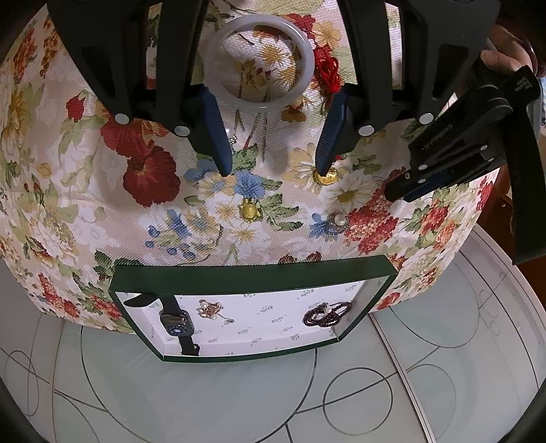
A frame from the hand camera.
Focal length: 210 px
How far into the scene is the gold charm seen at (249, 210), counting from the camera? The range from the camera to the gold charm seen at (249, 210) is 16.3 cm.
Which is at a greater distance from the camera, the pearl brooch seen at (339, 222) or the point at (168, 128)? Comparing the pearl brooch seen at (339, 222) with the point at (168, 128), the object at greater depth is the pearl brooch seen at (339, 222).
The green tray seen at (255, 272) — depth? The z-distance from the camera to the green tray seen at (255, 272) is 19.8 cm.
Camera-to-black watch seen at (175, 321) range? The depth of the black watch seen at (175, 321) is 21.8 cm.
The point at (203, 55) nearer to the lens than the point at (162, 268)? yep
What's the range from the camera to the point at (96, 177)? From the lens, the point at (96, 177) is about 11.7 cm away.
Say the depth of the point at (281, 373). The point at (281, 373) has a depth from the camera of 29.7 cm.
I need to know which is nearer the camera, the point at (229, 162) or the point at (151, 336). Between the point at (229, 162) and the point at (151, 336), the one that comes first in depth is the point at (229, 162).
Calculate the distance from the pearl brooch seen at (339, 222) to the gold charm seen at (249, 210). The pearl brooch seen at (339, 222) and the gold charm seen at (249, 210) sit about 8.0 cm from each other.
